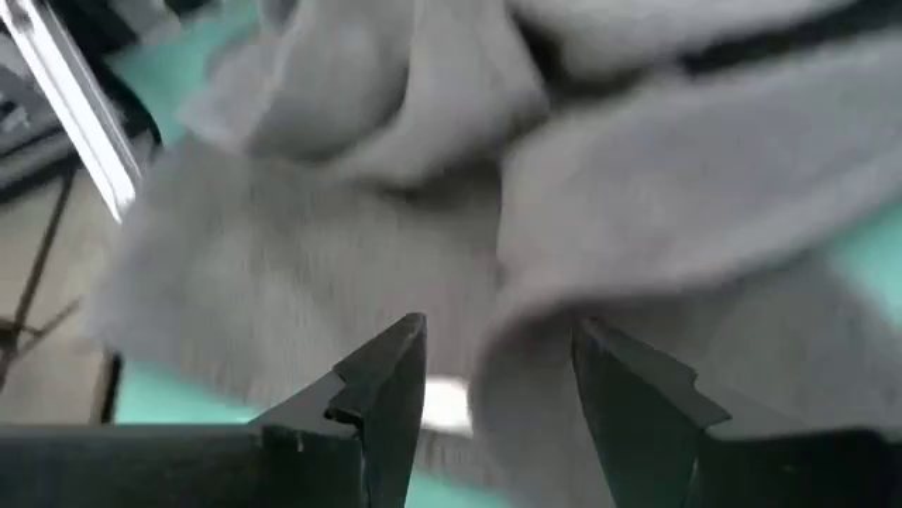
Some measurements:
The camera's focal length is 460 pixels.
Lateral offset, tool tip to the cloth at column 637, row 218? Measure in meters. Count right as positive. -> 0.045
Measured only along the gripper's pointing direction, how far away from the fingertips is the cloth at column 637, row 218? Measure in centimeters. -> 3.6
